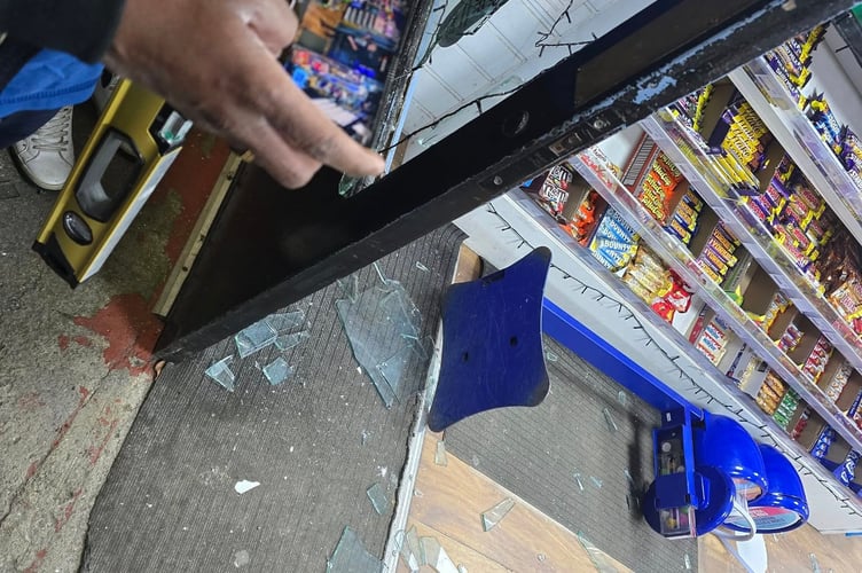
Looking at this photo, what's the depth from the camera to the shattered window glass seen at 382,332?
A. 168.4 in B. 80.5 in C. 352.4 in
B
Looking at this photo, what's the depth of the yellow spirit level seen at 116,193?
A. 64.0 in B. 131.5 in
A
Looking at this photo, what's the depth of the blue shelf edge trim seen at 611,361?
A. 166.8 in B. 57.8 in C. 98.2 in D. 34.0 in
C
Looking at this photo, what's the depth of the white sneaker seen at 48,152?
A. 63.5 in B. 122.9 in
A
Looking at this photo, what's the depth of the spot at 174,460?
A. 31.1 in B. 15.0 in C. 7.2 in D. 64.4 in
D
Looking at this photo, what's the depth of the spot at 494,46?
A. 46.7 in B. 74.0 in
B
